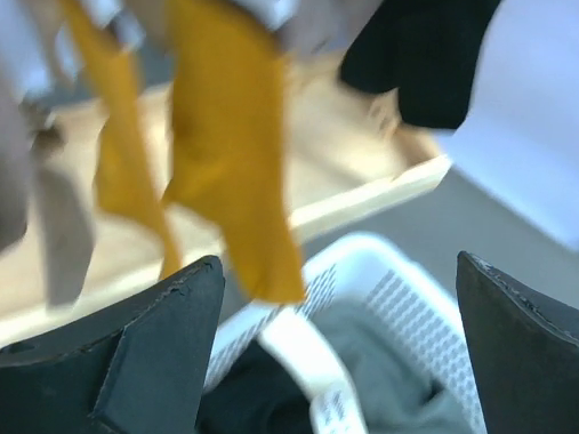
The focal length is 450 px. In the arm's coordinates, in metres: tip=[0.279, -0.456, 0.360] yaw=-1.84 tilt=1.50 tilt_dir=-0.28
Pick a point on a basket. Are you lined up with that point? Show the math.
Basket: pixel (363, 268)
Spot straight below the gripper: (272, 417)
Gap right in the image ~ 0.076 m
Gap up in the image ~ 0.138 m
Image right, in the arm's axes = (cos(yaw), sin(yaw)) = (cos(-1.84), sin(-1.84)) = (-0.266, -0.964)
Image up, in the arm's axes = (-sin(yaw), cos(yaw)) = (0.964, -0.266)
Move = gap right * image right + gap up * image up = 0.076 * (-0.266, -0.964) + 0.138 * (0.964, -0.266) = (0.113, -0.110) m
Goal = tip + move = (0.279, -0.456) + (0.113, -0.110) = (0.392, -0.566) m
Length of the move = sqrt(0.113**2 + (-0.110)**2) = 0.158 m
Lined up (within 0.02 m)? 0.158 >= 0.02, so no
